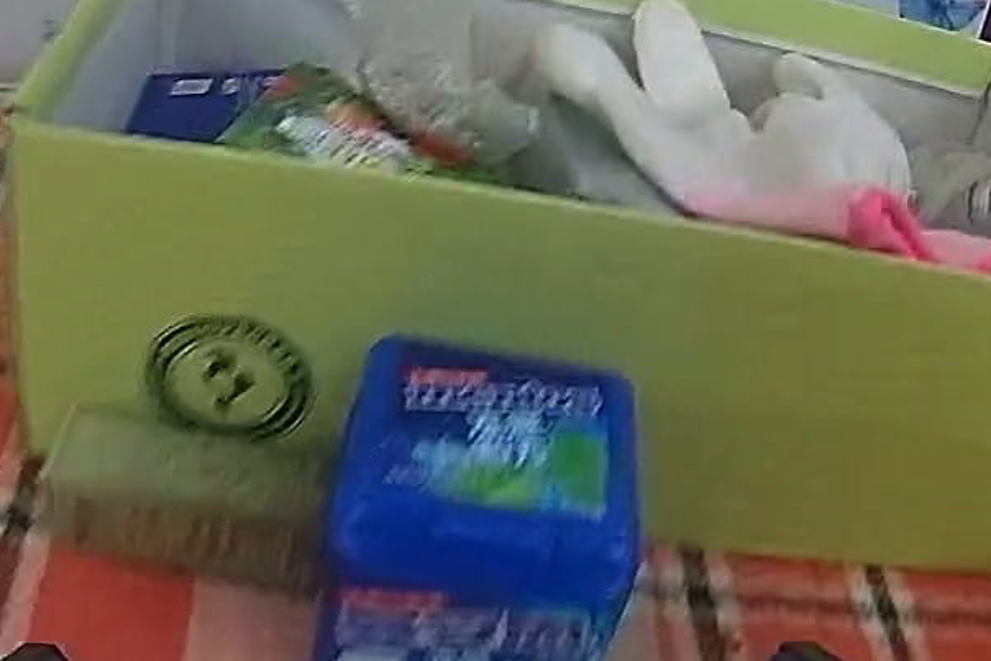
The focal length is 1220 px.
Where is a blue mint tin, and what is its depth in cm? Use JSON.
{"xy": [484, 535], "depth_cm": 19.8}
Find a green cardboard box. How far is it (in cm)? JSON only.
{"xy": [831, 401], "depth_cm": 24.9}
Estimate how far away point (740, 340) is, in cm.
23.9
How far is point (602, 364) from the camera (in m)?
0.24
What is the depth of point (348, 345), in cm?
24.2
